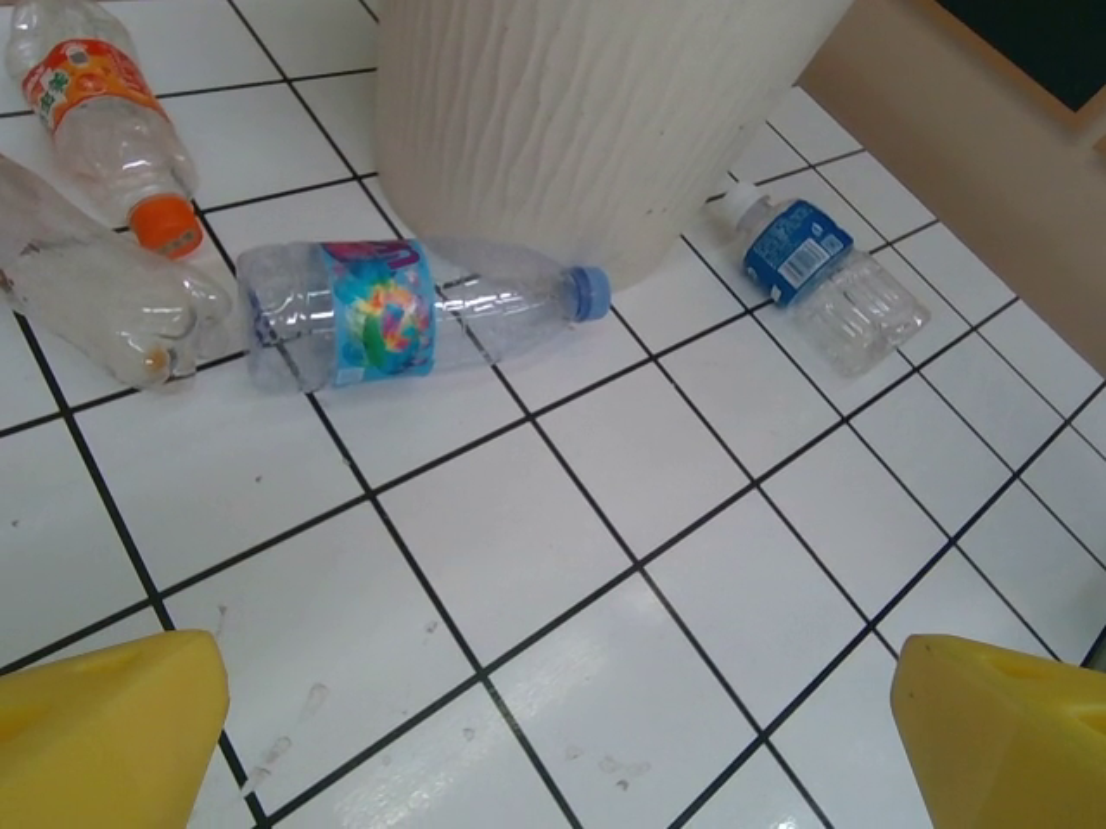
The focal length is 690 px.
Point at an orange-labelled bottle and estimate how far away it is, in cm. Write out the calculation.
Location: (104, 104)
Edges: (56, 156), (161, 104)
Size in pixels = √((161 − 56)² + (156 − 104)²) = 117 px
Actual size ≈ 5.9 cm
Distance = focal length × actual size ÷ size in pixels = 690 × 5.9 ÷ 117 = 34.8 cm
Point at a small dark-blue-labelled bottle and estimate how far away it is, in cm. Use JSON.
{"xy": [821, 278], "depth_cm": 46.6}
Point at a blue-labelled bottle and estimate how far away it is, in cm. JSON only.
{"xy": [417, 311], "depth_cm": 31.8}
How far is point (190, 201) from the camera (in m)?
0.387
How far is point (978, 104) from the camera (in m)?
0.635
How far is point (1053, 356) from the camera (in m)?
0.578
